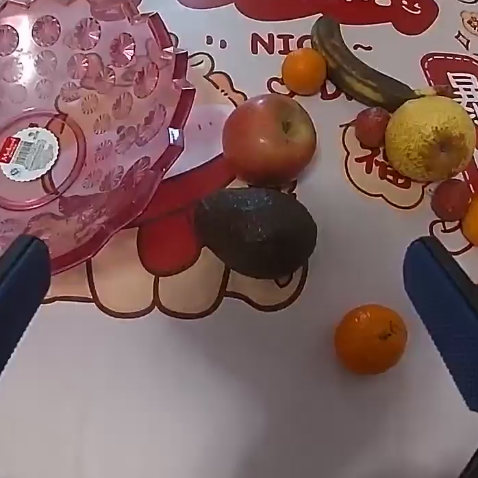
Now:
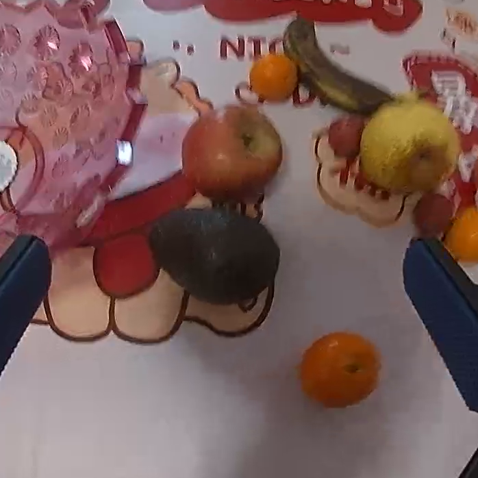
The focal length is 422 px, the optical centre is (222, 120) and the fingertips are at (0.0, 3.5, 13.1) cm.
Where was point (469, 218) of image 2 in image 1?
out of view
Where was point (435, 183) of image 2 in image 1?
[453, 172]
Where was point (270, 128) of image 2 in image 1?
[305, 116]
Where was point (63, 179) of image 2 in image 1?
[106, 163]
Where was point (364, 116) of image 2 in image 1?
[389, 108]
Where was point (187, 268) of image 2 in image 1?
[229, 245]
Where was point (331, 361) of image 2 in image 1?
[363, 330]
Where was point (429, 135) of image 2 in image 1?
[450, 127]
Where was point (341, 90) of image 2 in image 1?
[367, 84]
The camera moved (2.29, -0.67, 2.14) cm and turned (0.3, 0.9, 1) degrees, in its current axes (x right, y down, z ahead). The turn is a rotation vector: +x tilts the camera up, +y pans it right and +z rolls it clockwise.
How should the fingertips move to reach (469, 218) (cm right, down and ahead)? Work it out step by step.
Match in image 1: out of view, so can't triangulate
Estimated depth ≈ 24.6 cm
Right of the camera ≈ 16.8 cm
Down from the camera ≈ 6.7 cm
Offset = (right, down, depth) - fingertips = (16.8, 6.7, 24.6) - (0.0, 3.5, 13.1) = (16.8, 3.2, 11.5) cm
Would closing now pinch that exact spot? no
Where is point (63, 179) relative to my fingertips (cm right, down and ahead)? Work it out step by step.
Match in image 1: (106, 163)
Lens distortion: too large to triangulate
Estimated depth ≈ 28.3 cm
Right of the camera ≈ -11.3 cm
Down from the camera ≈ 4.1 cm
Offset = (right, down, depth) - fingertips = (-11.3, 4.1, 28.3) - (0.0, 3.5, 13.1) = (-11.3, 0.6, 15.2) cm
Would closing now pinch that exact spot? no
